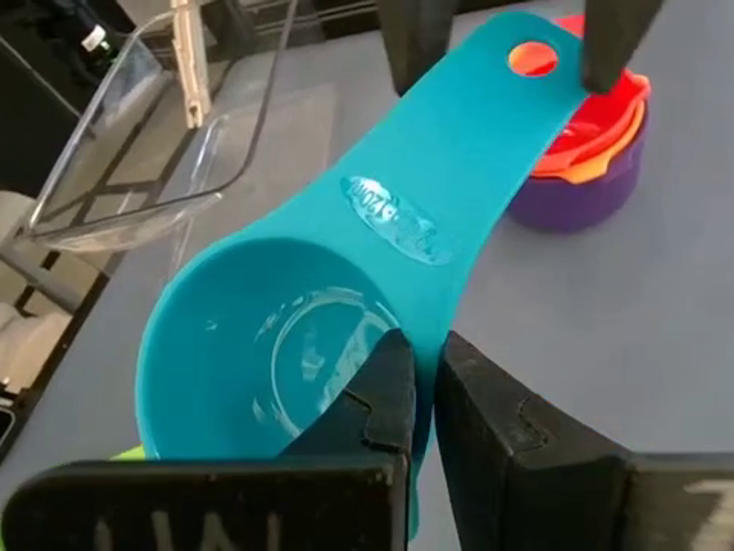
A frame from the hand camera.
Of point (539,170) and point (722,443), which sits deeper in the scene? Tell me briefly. Comparing point (539,170) with point (722,443), the object at greater depth is point (539,170).
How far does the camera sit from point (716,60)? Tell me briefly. The distance between the lens and point (716,60) is 0.300 m.
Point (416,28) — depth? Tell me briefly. Point (416,28) appears at a camera distance of 0.115 m.
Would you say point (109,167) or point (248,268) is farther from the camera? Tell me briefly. As for point (109,167) and point (248,268), the farther away is point (109,167).
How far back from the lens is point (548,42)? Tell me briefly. Point (548,42) appears at a camera distance of 0.107 m.
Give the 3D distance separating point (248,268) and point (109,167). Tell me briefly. Point (248,268) and point (109,167) are 0.305 m apart.
